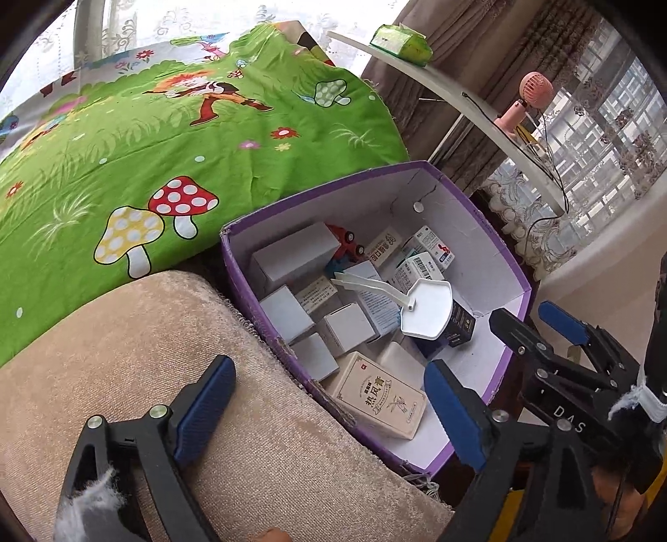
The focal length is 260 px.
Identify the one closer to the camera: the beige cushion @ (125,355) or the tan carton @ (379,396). The beige cushion.
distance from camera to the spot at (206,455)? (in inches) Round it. 3 in.
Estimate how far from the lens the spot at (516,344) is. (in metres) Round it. 0.12 m.
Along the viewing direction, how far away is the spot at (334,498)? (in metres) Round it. 0.07 m.
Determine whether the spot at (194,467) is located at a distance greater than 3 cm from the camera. Yes.
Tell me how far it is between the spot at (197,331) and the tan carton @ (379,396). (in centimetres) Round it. 17 cm.
